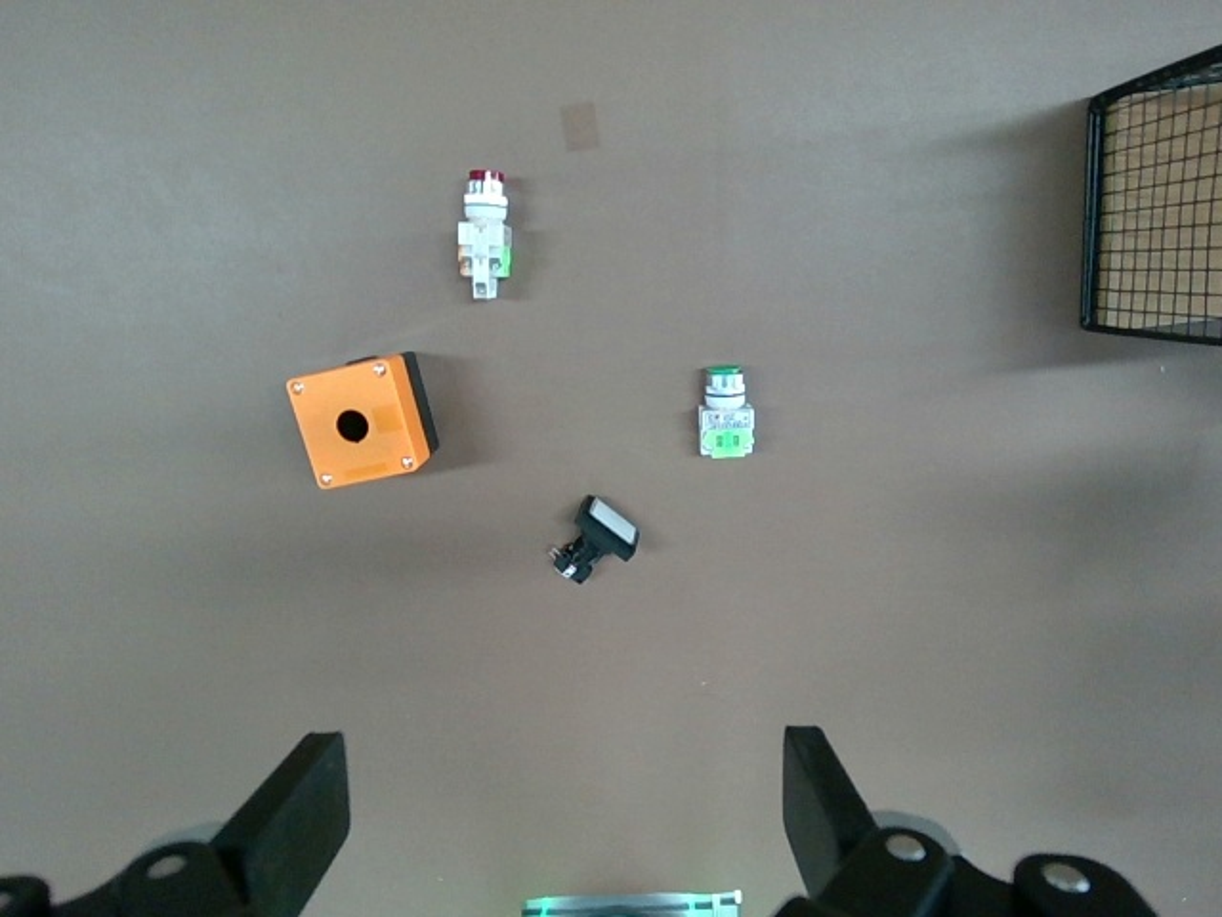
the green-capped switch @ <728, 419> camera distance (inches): 21
